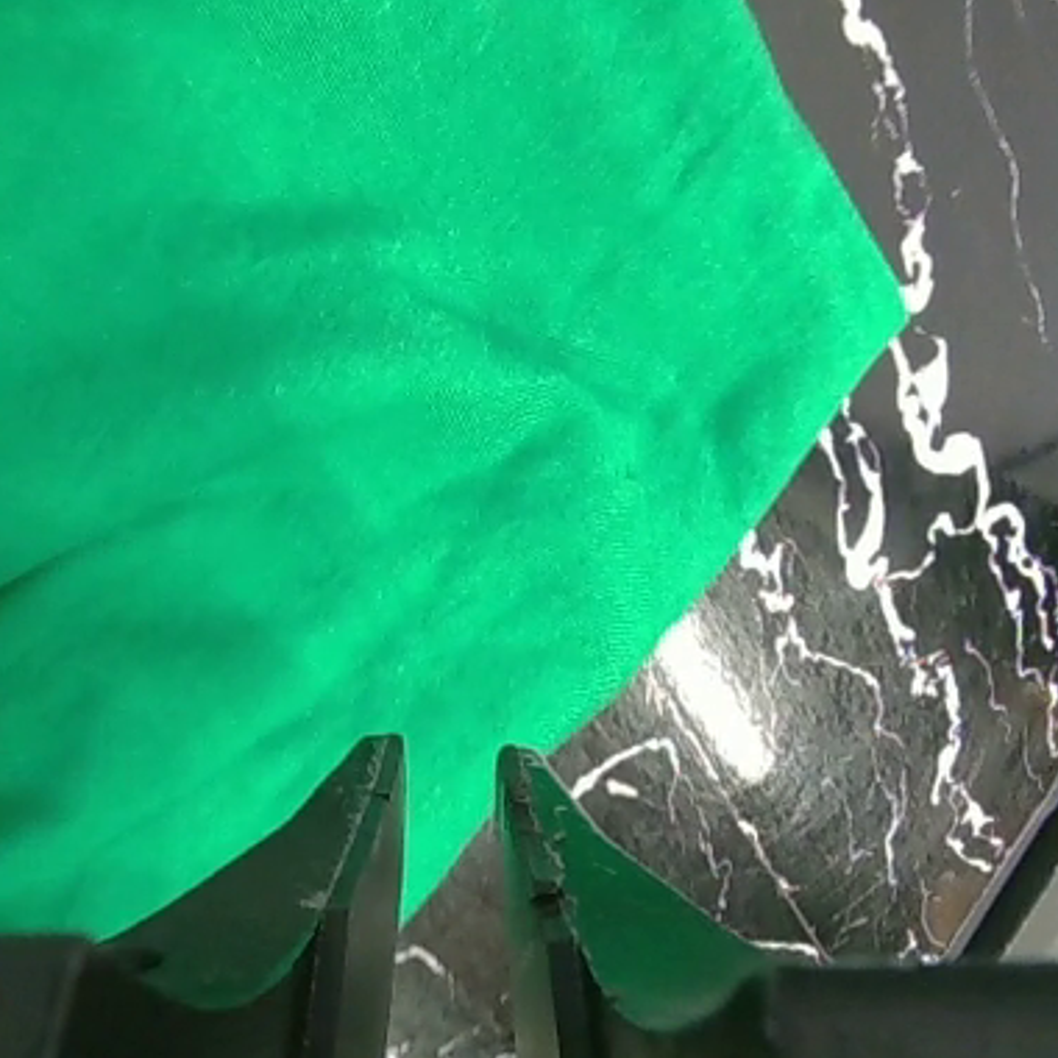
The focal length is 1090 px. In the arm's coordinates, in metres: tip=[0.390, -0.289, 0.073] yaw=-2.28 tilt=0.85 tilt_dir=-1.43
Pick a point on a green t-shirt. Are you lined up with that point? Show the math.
Green t-shirt: pixel (135, 377)
Where the gripper would land, going straight down: (316, 701)
Offset right in the picture ≈ -0.031 m
Offset up in the picture ≈ 0.053 m
Picture right, in the arm's axes = (cos(yaw), sin(yaw)) = (cos(-2.28), sin(-2.28)) = (-0.651, -0.759)
Picture up, in the arm's axes = (-sin(yaw), cos(yaw)) = (0.759, -0.651)
Move = offset right * picture right + offset up * picture up = -0.031 * (-0.651, -0.759) + 0.053 * (0.759, -0.651) = (0.060, -0.011) m
Goal = tip + move = (0.390, -0.289) + (0.060, -0.011) = (0.450, -0.300) m
Distance to move = sqrt(0.060^2 + (-0.011)^2) = 0.061 m
Lined up (within 0.02 m)? 0.061 >= 0.02, so no
